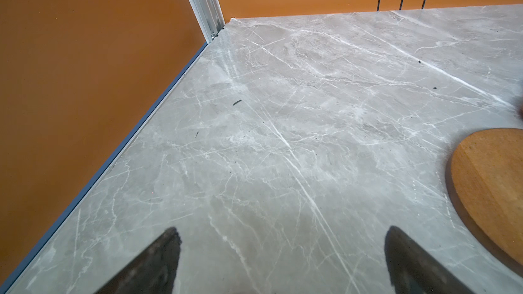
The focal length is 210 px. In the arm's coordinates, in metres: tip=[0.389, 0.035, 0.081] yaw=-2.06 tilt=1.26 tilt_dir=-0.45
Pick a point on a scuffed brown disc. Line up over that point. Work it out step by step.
Scuffed brown disc: pixel (520, 176)
Where the gripper would land: (294, 277)
Error right in the picture ≈ 0.167 m
Error up in the picture ≈ 0.048 m
Picture right, in the arm's axes = (cos(yaw), sin(yaw)) = (cos(-2.06), sin(-2.06)) = (-0.470, -0.883)
Picture up, in the arm's axes = (-sin(yaw), cos(yaw)) = (0.883, -0.470)
Move = error right × picture right + error up × picture up = 0.167 × (-0.470, -0.883) + 0.048 × (0.883, -0.470) = (-0.036, -0.170) m
Goal = tip + move = (0.389, 0.035) + (-0.036, -0.170) = (0.353, -0.135) m
Distance to move = √((-0.036)² + (-0.170)²) = 0.174 m
Already lined up (within 0.02 m)? 0.174 ≥ 0.02, so no
